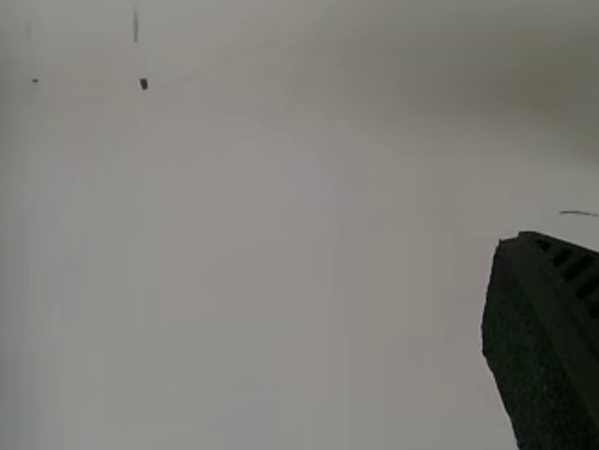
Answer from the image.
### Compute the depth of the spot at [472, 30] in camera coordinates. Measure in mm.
It's 429 mm away.

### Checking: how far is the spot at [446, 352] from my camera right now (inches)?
14.9 in from the camera.

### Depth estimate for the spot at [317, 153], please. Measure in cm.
Maybe 39.4 cm.

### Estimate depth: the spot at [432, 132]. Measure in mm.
409 mm, roughly.

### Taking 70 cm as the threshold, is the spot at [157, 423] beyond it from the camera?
Nope.

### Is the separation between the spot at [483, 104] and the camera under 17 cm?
Nope.

